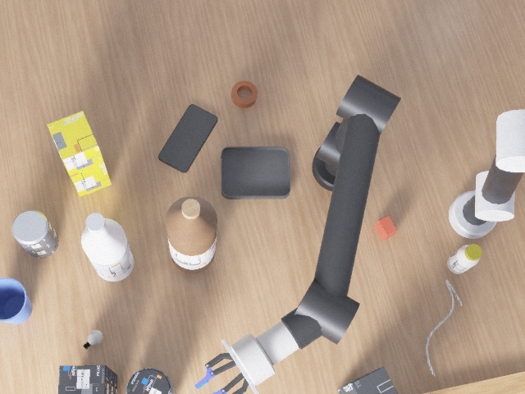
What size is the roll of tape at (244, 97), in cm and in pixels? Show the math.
Physical size ≈ 5.9 cm
Endpoints: (244, 80), (244, 107)
Size in pixels = 107 − 80 = 27 px
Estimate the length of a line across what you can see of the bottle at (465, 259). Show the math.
Physical size ≈ 4.2 cm
Endpoints: (458, 249), (471, 267)
Size in pixels = √((471 − 458)² + (267 − 249)²) = 22 px
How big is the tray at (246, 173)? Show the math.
Physical size ≈ 14.1 cm
Endpoints: (221, 173), (289, 173)
Size in pixels = 289 − 221 = 68 px
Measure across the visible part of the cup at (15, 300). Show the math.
Physical size ≈ 8.0 cm
Endpoints: (15, 280), (15, 323)
Size in pixels = 323 − 280 = 43 px
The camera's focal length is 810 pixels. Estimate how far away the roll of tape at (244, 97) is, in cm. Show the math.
Depth = focal length × physical size / size in pixels = 810 × 5.9 / 27 = 177.0 cm
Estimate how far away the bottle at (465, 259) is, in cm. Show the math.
Depth = focal length × physical size / size in pixels = 810 × 4.2 / 22 = 154.6 cm
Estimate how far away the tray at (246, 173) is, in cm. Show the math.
Depth = focal length × physical size / size in pixels = 810 × 14.1 / 68 = 168.0 cm
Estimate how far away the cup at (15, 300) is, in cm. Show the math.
Depth = focal length × physical size / size in pixels = 810 × 8.0 / 43 = 150.7 cm
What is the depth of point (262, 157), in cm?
166.9
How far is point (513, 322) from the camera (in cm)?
160.8
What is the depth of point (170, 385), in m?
1.39
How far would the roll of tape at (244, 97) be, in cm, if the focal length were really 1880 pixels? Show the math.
Depth = focal length × physical size / size in pixels = 1880 × 5.9 / 27 = 410.8 cm
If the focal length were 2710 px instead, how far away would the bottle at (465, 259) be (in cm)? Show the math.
Depth = focal length × physical size / size in pixels = 2710 × 4.2 / 22 = 517.4 cm
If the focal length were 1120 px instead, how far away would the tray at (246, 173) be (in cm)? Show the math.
Depth = focal length × physical size / size in pixels = 1120 × 14.1 / 68 = 232.2 cm
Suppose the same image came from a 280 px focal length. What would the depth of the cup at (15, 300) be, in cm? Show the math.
Depth = focal length × physical size / size in pixels = 280 × 8.0 / 43 = 52.1 cm
